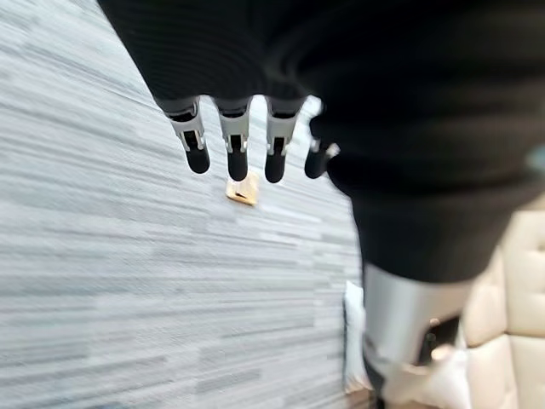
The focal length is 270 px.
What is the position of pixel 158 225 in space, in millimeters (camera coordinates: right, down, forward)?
(-274, 13, 616)

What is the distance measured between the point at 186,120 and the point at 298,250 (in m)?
0.80

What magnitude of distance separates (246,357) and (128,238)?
446mm

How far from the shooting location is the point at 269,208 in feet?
2.76

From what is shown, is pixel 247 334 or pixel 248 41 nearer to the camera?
pixel 248 41

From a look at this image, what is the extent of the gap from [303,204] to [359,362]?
0.66 metres

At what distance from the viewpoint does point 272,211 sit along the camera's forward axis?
0.84 m

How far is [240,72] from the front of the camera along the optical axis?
0.246ft

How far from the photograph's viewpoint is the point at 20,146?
0.47 m

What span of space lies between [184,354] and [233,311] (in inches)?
6.10

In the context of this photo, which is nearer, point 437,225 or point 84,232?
point 437,225

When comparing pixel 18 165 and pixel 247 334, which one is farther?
pixel 247 334

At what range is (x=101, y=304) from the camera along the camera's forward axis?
1.738 feet

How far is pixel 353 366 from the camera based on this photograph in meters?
1.04

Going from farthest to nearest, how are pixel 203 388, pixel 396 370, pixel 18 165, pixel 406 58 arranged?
pixel 203 388 > pixel 18 165 > pixel 396 370 > pixel 406 58

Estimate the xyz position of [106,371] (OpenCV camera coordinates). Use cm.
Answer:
(-33.6, 29.5, 52.4)

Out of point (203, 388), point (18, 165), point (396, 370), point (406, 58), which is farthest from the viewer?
point (203, 388)

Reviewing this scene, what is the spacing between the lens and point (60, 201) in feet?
1.64

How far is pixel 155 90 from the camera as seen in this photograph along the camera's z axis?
0.317 ft

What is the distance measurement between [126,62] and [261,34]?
0.70 metres

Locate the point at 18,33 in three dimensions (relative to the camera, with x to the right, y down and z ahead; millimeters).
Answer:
(-470, -337, 473)

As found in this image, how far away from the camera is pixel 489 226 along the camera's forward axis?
5.0 centimetres

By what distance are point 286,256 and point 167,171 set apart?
17.32 inches
